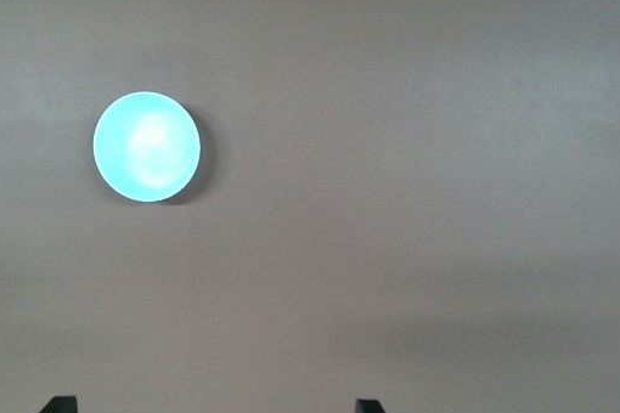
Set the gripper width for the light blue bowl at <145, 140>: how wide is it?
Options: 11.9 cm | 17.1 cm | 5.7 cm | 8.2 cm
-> 11.9 cm
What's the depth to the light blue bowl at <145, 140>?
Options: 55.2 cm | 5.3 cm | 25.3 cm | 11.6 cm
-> 55.2 cm
